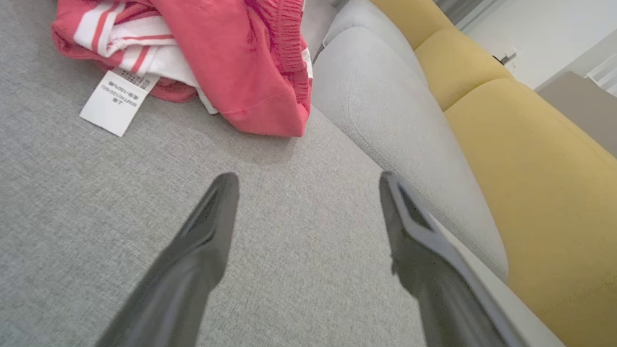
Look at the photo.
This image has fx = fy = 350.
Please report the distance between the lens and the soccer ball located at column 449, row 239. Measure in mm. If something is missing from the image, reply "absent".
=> absent
Checking: how far is point column 66, row 174 from my camera right now? Measure in mm.
=> roughly 175 mm
Estimate the distance from the camera to point column 390, row 329. Measure in mm.
=> roughly 270 mm
What's the as-the-crow-flies distance from the garment located at column 184, row 5 to point column 189, row 82? Measure in mm. If something is missing from the image, reply "absent".
=> roughly 50 mm
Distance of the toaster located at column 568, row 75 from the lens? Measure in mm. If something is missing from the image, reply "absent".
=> absent
